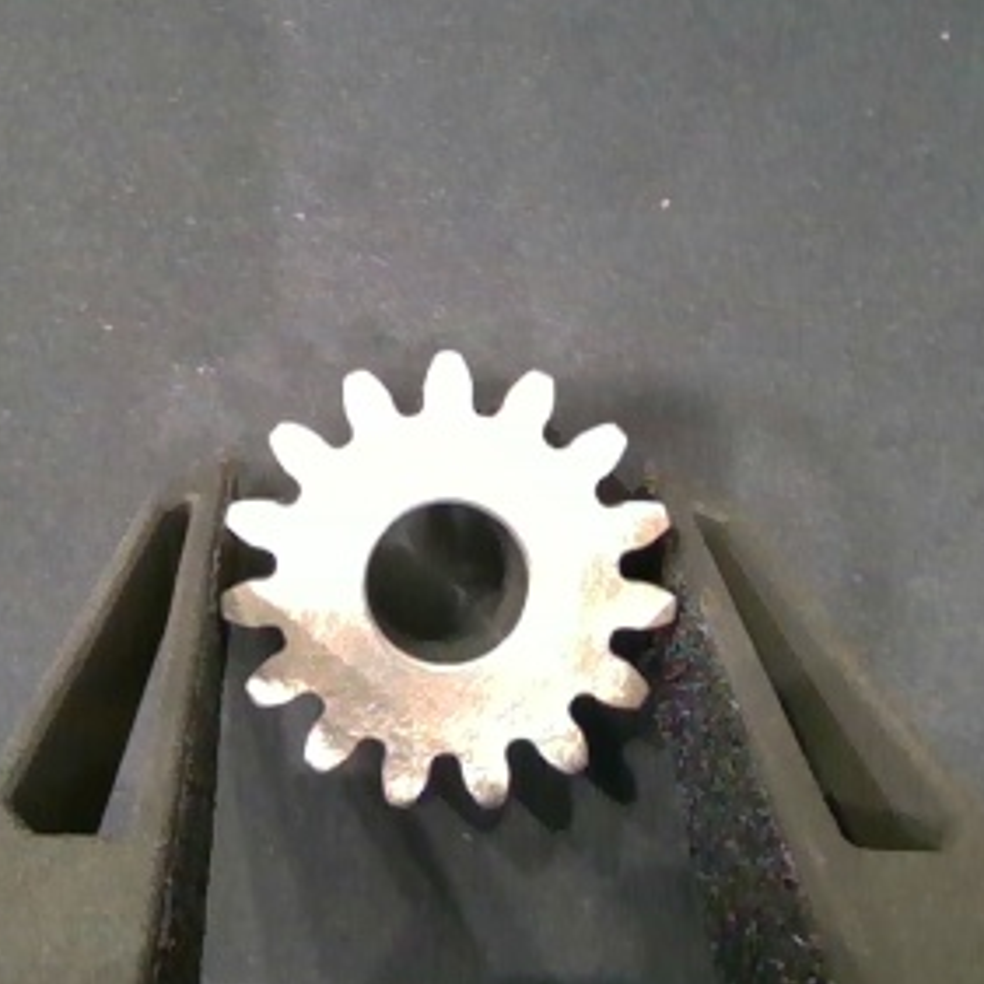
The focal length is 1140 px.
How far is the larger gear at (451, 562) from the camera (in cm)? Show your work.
Real span: about 3.8 cm
Endpoints: (444, 752), (459, 357)
Span in pixels = sqrt((459 - 444)^2 + (752 - 357)^2) = 395 px
Depth = focal length * real span / span in pixels = 1140 * 3.8 / 395 = 11.0 cm
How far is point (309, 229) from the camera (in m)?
0.131
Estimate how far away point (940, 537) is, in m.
0.131
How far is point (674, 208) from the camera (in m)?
0.131
